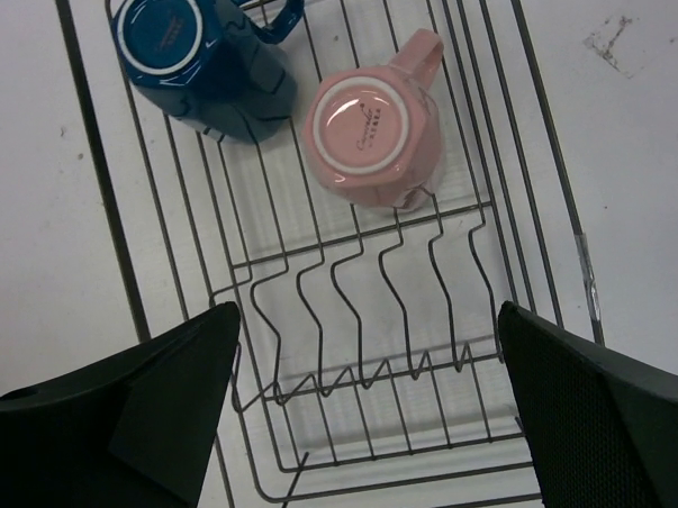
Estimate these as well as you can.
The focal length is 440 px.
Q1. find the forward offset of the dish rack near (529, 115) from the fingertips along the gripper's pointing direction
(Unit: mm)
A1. The dish rack near (529, 115) is 205 mm ahead.

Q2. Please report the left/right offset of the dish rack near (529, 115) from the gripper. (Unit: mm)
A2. 122 mm right or so.

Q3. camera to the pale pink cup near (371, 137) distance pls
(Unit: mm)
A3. Roughly 214 mm.

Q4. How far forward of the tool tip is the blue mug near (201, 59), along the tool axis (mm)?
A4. Approx. 137 mm.

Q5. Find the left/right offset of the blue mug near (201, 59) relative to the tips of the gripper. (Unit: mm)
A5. For the blue mug near (201, 59): 85 mm left.

